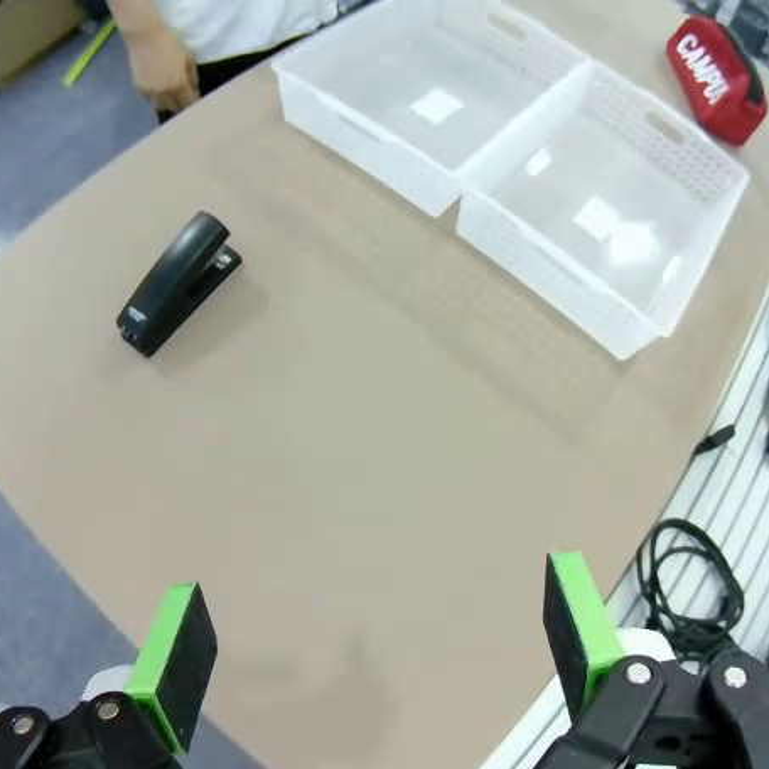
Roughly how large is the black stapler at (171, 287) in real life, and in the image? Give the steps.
True size ≈ 11.7 cm
Edge pixels: (124, 337), (226, 230)
Size in the image = √((226 - 124)² + (337 - 230)²) = 148 px
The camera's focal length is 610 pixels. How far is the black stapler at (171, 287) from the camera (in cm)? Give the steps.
Depth = focal length · true size / size in the image = 610 · 11.7 / 148 = 48.2 cm
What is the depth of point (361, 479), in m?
0.457
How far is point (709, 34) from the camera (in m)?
0.593
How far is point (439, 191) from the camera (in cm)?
50.5
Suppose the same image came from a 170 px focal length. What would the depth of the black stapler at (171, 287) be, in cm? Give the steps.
Depth = focal length · true size / size in the image = 170 · 11.7 / 148 = 13.4 cm
